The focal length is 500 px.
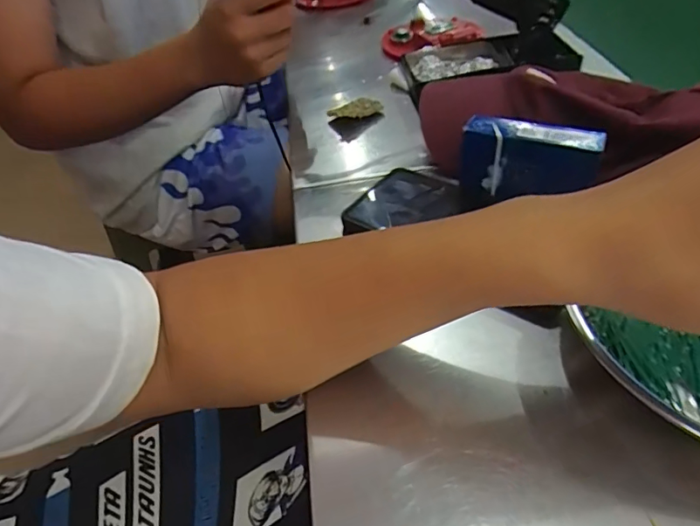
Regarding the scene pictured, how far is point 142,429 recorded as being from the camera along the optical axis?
1.303 ft

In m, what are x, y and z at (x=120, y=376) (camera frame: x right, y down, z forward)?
(-0.118, 0.058, 0.255)

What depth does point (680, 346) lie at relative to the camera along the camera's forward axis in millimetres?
264

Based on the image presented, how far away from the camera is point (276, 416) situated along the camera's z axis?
0.38 m

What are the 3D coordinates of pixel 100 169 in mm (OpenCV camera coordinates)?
(-387, -146, 772)

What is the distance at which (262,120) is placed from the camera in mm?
982

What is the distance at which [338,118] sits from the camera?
48.3 cm

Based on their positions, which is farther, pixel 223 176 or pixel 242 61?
pixel 223 176

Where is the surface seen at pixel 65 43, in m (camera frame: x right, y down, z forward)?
(-0.399, -0.308, 0.697)

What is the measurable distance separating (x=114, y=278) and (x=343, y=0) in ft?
2.09

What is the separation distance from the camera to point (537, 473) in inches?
12.22

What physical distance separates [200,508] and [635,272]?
12.66 inches

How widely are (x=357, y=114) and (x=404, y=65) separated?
0.09 m

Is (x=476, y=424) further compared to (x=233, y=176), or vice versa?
(x=233, y=176)

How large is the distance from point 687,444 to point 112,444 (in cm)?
39.9

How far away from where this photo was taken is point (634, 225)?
0.17m

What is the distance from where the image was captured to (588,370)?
1.021ft

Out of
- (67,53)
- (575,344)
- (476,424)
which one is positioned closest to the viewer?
(575,344)

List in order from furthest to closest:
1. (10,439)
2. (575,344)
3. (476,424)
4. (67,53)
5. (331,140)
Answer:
(67,53)
(331,140)
(476,424)
(575,344)
(10,439)

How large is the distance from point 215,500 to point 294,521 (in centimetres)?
5.9

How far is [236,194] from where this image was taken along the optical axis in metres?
0.75

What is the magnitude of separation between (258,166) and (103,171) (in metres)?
0.25

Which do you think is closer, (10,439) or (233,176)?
(10,439)
